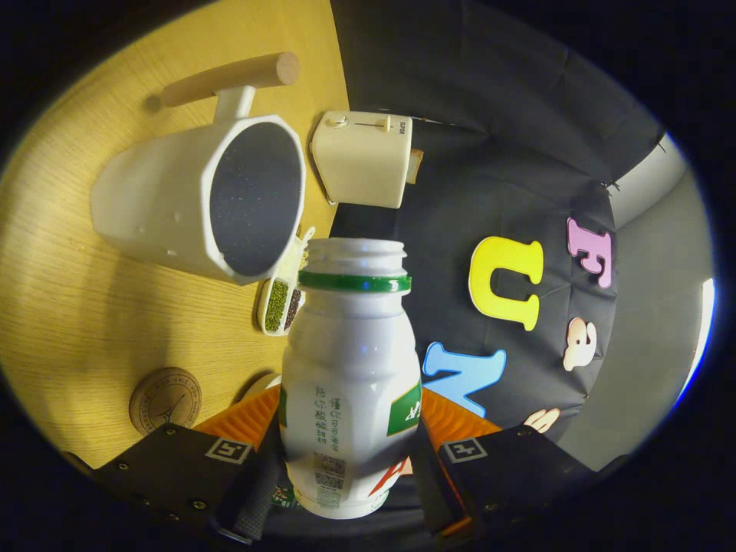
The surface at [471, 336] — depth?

63.7 cm

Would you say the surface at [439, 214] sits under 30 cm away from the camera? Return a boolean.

false

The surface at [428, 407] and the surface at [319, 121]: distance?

41.7 cm

